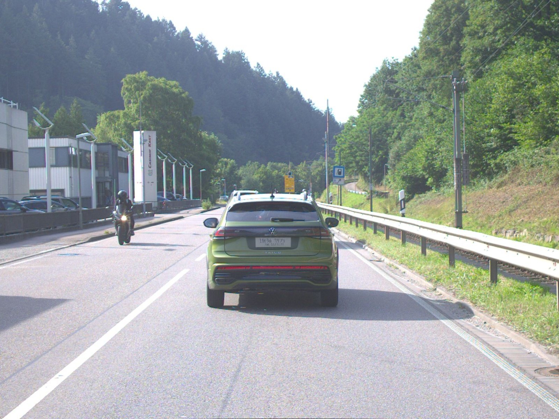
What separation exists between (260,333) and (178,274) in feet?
29.6

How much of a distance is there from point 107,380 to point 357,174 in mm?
50854

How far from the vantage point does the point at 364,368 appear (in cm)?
1052

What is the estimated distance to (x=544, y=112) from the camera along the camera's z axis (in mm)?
71869

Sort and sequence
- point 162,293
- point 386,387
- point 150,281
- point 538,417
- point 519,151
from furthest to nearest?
point 519,151 > point 150,281 > point 162,293 > point 386,387 > point 538,417

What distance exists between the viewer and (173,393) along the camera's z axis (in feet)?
30.5

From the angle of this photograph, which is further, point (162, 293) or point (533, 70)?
point (533, 70)

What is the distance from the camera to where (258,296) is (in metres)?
14.7

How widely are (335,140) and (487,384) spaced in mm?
59832

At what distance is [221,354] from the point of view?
11498 millimetres

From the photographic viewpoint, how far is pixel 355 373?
10217 mm

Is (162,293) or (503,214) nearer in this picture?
(162,293)

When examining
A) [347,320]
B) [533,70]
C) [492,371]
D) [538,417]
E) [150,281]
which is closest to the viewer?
[538,417]

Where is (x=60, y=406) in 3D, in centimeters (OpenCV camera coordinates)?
(-158, 141, 863)

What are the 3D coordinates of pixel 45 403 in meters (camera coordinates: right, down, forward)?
(-1.71, 1.40, 8.75)

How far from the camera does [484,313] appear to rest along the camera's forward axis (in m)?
14.7

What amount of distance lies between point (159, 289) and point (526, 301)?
662cm

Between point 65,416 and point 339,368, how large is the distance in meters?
2.94

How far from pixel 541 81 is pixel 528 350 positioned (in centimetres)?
5817

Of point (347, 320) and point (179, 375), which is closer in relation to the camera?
point (179, 375)

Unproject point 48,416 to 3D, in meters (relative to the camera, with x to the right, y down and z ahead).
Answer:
(-1.59, 1.41, 8.23)

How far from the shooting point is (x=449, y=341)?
12405 mm

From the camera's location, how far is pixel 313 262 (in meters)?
14.5
